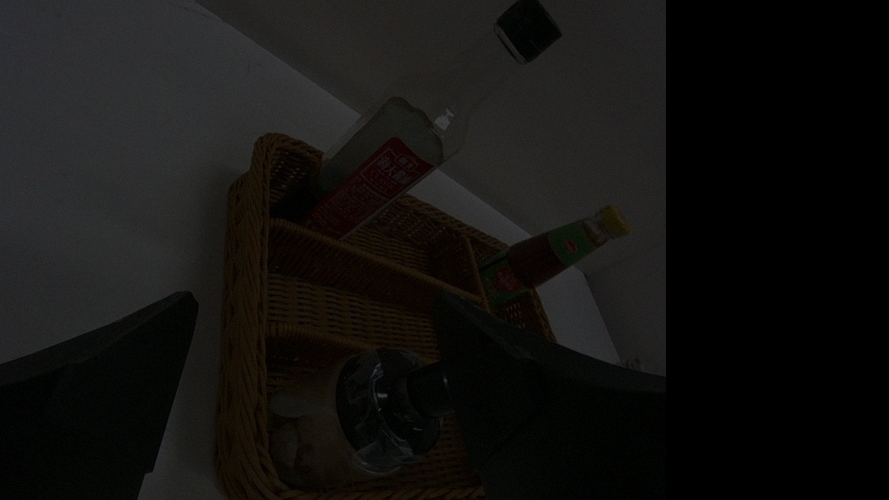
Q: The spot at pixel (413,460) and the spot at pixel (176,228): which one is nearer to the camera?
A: The spot at pixel (413,460).
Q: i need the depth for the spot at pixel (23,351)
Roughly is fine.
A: 22 cm.
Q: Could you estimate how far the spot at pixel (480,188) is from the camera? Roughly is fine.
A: 74 cm.
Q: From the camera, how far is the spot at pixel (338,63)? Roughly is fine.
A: 59 cm.
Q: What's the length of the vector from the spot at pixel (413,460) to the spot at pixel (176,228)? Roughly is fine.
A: 24 cm.
